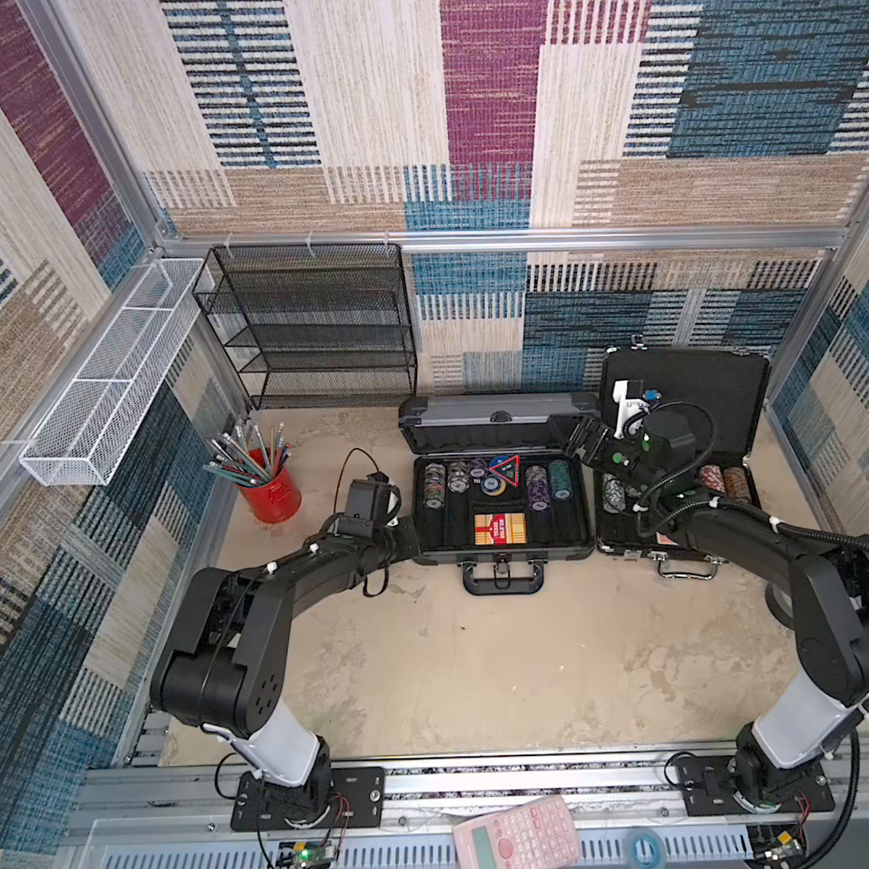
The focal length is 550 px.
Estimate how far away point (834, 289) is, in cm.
102.7
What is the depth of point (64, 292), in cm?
74.6
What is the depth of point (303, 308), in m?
1.089
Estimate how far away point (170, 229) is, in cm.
94.0
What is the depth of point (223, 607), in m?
0.523
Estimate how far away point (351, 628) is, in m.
0.906
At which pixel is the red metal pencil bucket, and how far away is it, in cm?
(277, 500), 97.9 cm
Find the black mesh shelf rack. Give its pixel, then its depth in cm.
(304, 326), 112.1 cm
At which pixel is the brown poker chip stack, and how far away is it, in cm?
(738, 494), 101.3 cm
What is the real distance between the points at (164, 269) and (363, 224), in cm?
34.3
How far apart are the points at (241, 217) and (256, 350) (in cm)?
28.5
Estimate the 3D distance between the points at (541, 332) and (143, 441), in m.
0.759
